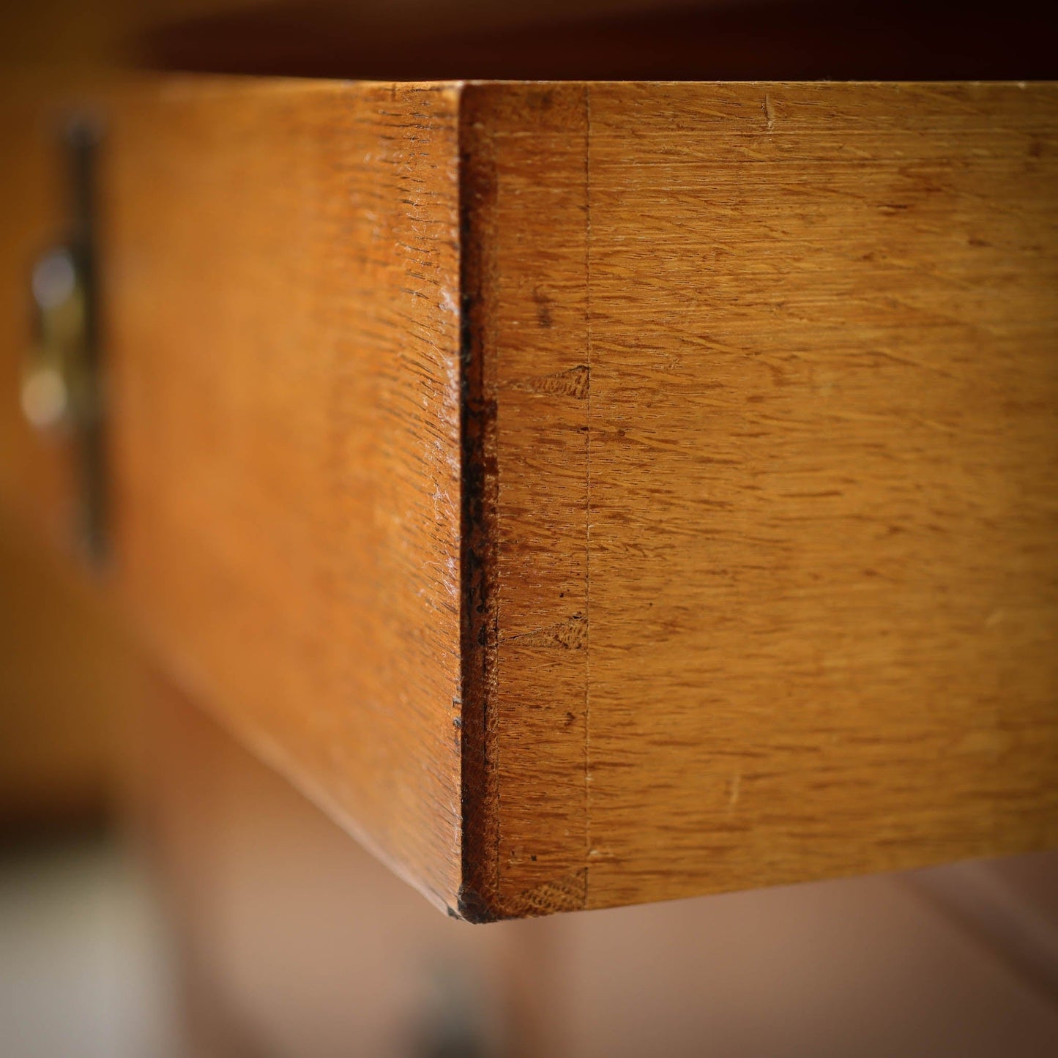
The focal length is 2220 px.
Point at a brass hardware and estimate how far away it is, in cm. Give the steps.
Location: (72, 347)
Endpoints: (69, 128), (91, 560)
Apparent size = √((91 - 69)² + (560 - 128)²) = 433 px
True size ≈ 8.5 cm
Depth = focal length × true size / apparent size = 2220 × 8.5 / 433 = 43.6 cm
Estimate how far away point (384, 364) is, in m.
0.249
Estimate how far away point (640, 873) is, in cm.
24.1
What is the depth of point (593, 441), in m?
0.229
